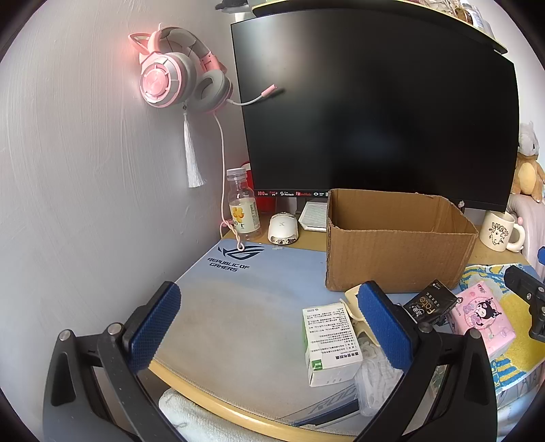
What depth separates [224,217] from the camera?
0.474m

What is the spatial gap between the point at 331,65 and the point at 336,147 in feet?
0.477

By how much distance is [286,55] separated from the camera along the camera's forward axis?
26.9 cm

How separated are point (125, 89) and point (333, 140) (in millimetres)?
358

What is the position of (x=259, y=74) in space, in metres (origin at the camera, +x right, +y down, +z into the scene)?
(-0.018, -0.259, 0.298)

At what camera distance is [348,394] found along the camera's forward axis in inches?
5.66

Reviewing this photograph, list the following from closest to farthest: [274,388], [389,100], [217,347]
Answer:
1. [274,388]
2. [217,347]
3. [389,100]

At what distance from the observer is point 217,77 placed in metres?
0.325

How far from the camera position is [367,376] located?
0.139 meters

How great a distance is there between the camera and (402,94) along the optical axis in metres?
0.245

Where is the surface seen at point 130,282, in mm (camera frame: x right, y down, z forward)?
(-229, 98, 282)

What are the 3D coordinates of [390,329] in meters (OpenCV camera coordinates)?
(0.048, 0.043, 0.066)

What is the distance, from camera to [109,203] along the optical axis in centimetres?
24.2

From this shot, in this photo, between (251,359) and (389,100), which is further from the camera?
(389,100)

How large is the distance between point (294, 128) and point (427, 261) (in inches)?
11.61

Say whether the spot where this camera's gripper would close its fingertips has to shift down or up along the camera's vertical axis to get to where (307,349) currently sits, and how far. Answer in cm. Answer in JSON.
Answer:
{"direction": "down", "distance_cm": 8.2}

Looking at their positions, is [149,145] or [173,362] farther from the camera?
[149,145]

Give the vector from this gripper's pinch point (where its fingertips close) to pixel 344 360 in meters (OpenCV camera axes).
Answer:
(0.064, 0.082, 0.012)

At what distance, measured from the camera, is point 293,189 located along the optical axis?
15.65 inches

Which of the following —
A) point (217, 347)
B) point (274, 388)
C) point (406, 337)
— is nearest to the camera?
point (406, 337)

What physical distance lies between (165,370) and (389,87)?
0.510 metres

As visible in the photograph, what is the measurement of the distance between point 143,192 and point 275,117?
26.0cm

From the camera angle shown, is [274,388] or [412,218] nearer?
[274,388]

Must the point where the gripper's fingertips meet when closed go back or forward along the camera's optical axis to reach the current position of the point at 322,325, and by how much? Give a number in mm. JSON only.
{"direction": "forward", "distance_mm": 51}

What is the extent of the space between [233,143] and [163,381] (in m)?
0.529

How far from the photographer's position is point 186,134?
349 mm

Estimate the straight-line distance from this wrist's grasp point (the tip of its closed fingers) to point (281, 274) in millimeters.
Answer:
210
